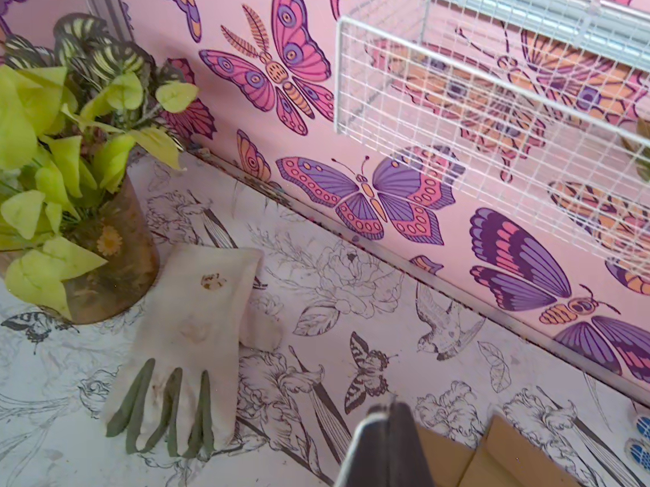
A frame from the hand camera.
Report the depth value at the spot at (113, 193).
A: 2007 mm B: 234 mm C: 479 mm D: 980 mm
C
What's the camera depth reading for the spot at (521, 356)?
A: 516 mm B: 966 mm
A
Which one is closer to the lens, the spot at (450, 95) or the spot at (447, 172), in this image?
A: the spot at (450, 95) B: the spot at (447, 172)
A
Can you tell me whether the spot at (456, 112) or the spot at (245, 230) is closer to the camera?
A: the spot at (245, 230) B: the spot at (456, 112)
B
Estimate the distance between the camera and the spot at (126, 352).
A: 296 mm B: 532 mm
B
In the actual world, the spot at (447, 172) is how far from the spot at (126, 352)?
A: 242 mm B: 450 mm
B
